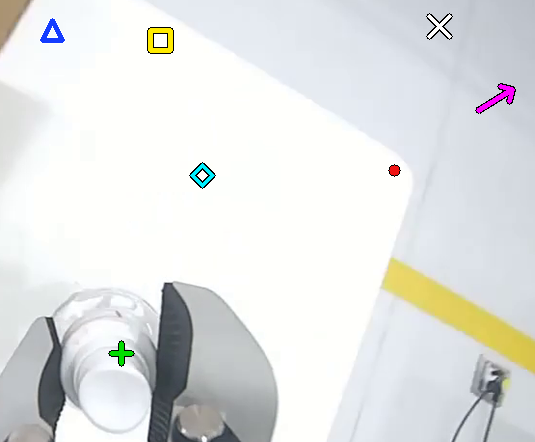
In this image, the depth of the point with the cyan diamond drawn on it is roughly 459 millimeters.
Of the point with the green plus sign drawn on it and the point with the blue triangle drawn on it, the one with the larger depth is the point with the blue triangle drawn on it.
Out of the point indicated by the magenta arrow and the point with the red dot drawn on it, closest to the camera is the point with the red dot drawn on it.
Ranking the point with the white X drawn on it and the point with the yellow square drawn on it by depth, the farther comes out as the point with the white X drawn on it.
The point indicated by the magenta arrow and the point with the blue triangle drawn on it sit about 1778 millimeters from each other.
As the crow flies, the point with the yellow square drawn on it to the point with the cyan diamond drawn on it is 143 millimeters.
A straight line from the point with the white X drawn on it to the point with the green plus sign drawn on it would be 1892 millimeters long.
